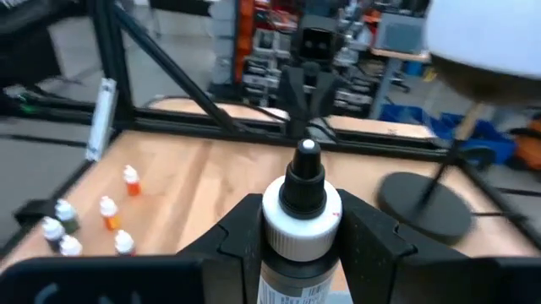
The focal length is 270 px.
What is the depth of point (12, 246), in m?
0.323
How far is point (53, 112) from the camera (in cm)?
54.9
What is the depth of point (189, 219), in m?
0.389
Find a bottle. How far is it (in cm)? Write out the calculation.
Pixel: (66, 214)
Edges: (57, 200), (76, 230)
Apparent span = sqrt((76 - 57)^2 + (230 - 200)^2) = 36 px
Actual span ≈ 4.6 cm
Distance = focal length * actual span / apparent span = 270 * 4.6 / 36 = 34.5 cm
